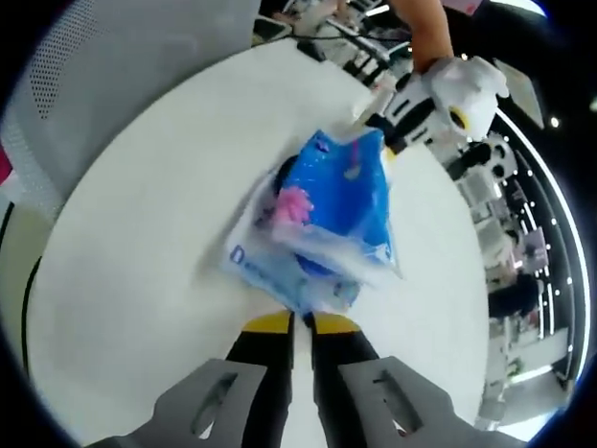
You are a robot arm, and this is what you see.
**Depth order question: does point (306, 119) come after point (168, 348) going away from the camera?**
yes

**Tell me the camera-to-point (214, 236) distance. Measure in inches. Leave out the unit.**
5.3

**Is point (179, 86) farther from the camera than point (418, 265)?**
no

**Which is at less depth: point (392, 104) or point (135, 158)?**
point (135, 158)

